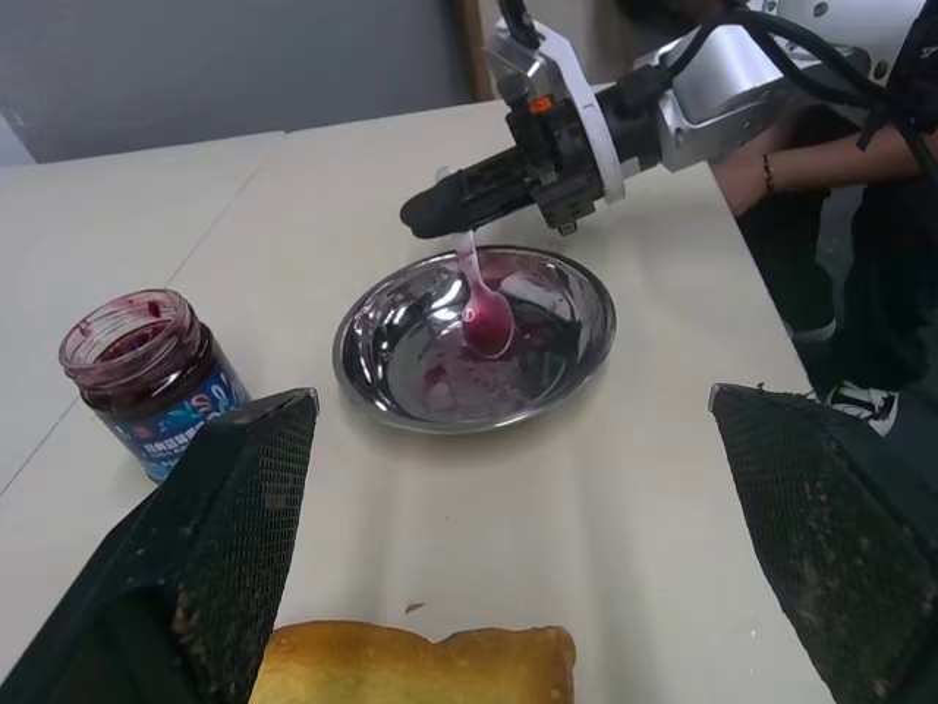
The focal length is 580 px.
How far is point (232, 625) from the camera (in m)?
0.066
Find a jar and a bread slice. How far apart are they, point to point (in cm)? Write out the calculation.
Jar: at (148, 367), depth: about 22.7 cm
Bread slice: at (320, 660), depth: about 18.5 cm
Offset in the image plane: about 12.2 cm
Depth offset = 22.7 - 18.5 = 4.2 cm
Distance = sqrt(offset in the image plane^2 + depth offset^2) = sqrt(12.2^2 + 4.2^2) = 12.9 cm
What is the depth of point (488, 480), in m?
0.249
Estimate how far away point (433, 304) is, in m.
0.327
